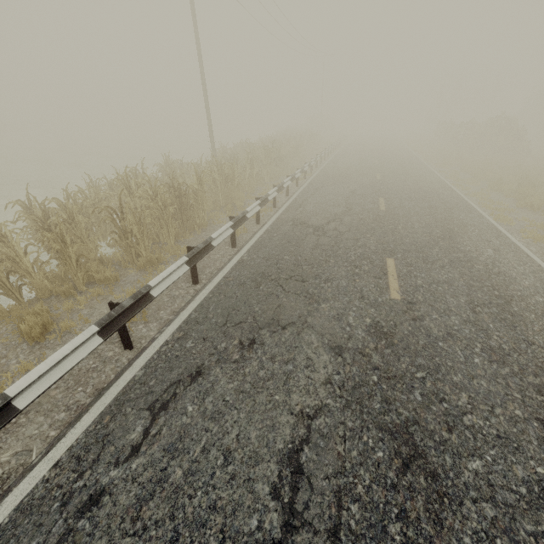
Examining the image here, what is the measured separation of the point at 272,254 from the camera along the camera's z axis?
22.6 feet

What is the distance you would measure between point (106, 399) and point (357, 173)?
16.4 metres

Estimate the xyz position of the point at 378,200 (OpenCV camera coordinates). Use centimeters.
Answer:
(437, -294, 1113)

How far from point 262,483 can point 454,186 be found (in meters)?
16.9

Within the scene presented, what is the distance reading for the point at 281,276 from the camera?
233 inches

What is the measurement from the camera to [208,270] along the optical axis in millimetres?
6531

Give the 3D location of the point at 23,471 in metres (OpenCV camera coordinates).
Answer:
(-2.58, 2.07, 2.82)

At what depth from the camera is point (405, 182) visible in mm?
14266

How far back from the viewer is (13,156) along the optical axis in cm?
2812

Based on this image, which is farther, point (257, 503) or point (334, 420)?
point (334, 420)

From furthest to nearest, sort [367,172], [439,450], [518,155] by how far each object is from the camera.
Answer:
1. [518,155]
2. [367,172]
3. [439,450]

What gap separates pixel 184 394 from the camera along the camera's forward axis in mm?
3424

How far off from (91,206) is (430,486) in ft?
30.7

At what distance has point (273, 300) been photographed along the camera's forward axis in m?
5.14

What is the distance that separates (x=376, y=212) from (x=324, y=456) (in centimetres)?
868

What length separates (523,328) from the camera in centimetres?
451

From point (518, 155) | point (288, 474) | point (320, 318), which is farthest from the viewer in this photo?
point (518, 155)

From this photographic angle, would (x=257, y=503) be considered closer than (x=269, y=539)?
No

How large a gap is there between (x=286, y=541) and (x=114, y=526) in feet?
4.81

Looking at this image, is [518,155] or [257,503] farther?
[518,155]

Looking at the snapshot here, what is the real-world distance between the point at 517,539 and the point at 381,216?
8.40m
